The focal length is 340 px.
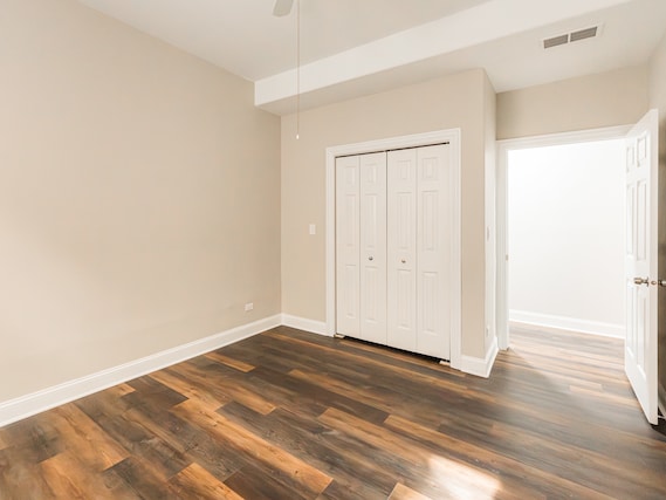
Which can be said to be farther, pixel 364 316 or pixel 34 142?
pixel 364 316

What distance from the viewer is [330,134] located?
3975mm

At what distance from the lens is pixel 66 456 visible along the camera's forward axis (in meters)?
1.91

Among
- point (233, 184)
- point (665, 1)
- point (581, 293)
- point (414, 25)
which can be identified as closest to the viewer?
point (665, 1)

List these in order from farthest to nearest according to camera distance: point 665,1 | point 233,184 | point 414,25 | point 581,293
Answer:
point 581,293
point 233,184
point 414,25
point 665,1

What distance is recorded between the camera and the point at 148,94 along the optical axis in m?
2.95

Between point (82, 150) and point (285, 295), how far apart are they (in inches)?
105

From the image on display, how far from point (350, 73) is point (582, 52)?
74.1 inches

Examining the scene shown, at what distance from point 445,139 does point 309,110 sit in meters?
1.73

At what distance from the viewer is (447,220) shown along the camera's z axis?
330 centimetres

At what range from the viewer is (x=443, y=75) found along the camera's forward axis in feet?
10.5

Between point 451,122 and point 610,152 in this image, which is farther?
point 610,152

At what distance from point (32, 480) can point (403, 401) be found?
228 centimetres

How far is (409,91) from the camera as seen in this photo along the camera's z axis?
11.3 ft

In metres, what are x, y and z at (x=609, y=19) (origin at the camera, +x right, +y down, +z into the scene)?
(1.87, -1.57, 2.42)

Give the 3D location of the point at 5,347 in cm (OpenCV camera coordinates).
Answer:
(-219, 65, 220)

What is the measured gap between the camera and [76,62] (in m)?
2.48

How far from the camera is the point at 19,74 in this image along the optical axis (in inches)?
87.0

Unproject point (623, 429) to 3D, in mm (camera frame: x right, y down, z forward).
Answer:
(1873, 1160, 2309)

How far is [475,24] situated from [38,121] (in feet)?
10.7

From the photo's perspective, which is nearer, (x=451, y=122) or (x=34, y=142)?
(x=34, y=142)

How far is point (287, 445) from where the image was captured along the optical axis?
81.1 inches

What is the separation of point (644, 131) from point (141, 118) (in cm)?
387
